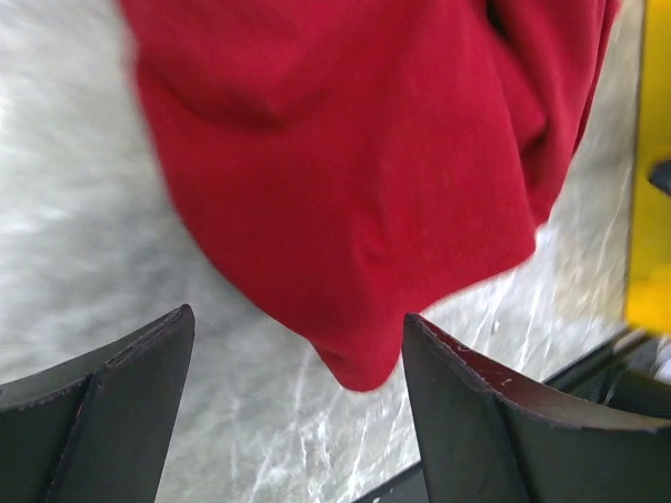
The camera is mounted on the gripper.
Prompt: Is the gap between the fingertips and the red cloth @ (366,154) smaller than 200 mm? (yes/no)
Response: Yes.

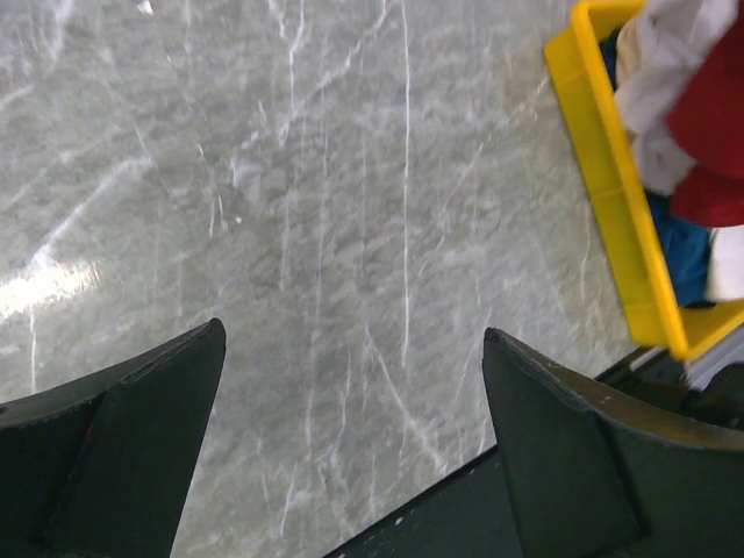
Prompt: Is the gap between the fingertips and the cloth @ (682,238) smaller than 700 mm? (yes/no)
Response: Yes.

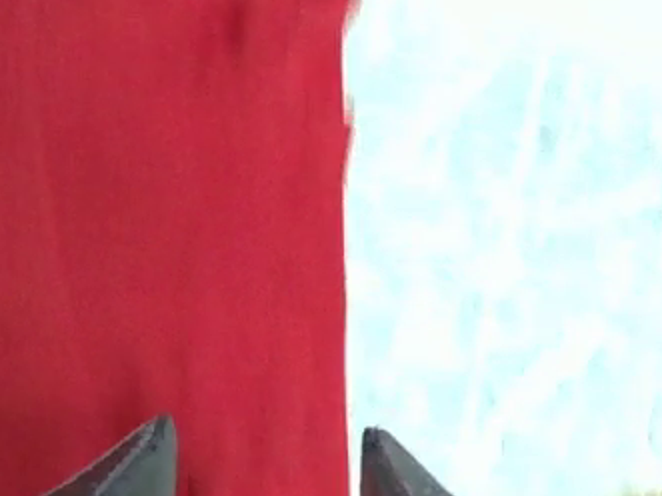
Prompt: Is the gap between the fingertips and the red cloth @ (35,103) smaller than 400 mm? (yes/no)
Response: Yes.

